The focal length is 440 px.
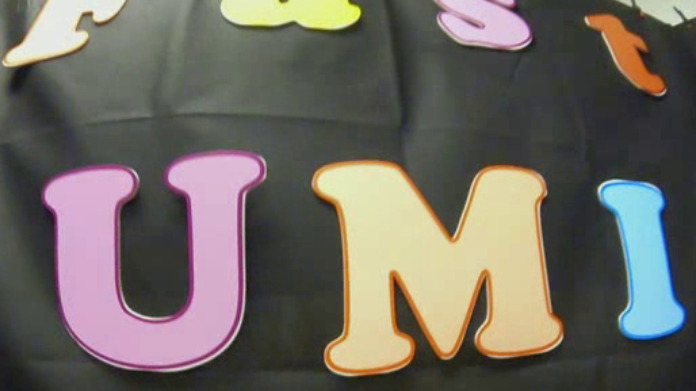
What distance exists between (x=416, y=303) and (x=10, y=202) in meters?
0.590

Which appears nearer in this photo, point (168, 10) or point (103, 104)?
point (103, 104)

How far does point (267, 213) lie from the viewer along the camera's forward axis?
0.520 m

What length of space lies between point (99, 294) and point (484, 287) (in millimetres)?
483

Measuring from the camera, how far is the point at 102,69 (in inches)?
24.40

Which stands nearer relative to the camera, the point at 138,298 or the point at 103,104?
the point at 138,298

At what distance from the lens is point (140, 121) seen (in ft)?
1.871

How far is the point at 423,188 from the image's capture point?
566 mm

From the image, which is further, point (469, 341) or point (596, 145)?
point (596, 145)

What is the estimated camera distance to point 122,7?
701mm

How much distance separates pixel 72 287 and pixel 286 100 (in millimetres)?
410

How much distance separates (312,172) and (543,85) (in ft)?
1.575

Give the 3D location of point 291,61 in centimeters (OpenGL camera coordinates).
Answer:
(-7.9, 24.5, -65.4)

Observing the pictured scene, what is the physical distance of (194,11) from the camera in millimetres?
700

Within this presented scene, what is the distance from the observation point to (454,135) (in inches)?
24.50

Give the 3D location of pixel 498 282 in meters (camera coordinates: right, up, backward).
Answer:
(0.194, -0.114, -0.518)

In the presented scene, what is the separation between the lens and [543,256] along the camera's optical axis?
1.776 feet

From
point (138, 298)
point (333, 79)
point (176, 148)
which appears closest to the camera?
point (138, 298)

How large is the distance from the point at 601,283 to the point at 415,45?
0.520 meters

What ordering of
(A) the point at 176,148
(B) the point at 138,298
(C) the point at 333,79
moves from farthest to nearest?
1. (C) the point at 333,79
2. (A) the point at 176,148
3. (B) the point at 138,298

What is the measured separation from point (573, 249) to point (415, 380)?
309mm

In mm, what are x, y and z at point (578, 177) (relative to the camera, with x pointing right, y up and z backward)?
(362, 54, -619)

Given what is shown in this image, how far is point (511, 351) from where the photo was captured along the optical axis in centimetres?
49.3
